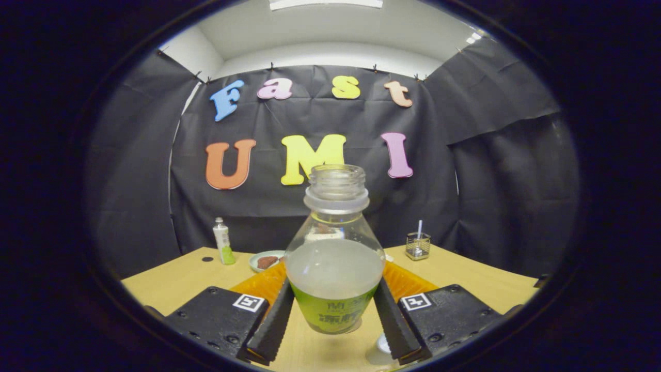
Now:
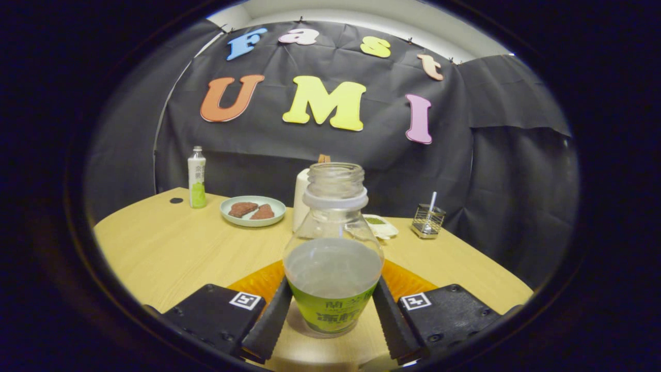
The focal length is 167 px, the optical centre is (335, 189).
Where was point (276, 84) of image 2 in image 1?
[267, 148]
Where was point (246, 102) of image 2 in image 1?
[246, 169]
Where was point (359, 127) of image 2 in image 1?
hidden
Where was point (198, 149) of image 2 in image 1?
[219, 220]
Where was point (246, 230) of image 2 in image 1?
hidden
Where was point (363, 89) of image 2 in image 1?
[343, 139]
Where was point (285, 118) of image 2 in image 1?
[283, 181]
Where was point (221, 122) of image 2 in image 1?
[228, 189]
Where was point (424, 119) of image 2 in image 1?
[402, 153]
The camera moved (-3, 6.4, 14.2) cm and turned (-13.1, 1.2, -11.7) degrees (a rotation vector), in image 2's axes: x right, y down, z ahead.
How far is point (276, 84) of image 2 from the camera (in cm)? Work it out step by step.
Same point in image 1: (267, 148)
Lens distortion: too large to triangulate
Depth ≈ 57.8 cm
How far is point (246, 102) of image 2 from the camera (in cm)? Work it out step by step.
Same point in image 1: (246, 169)
Lens distortion: too large to triangulate
Depth ≈ 56.5 cm
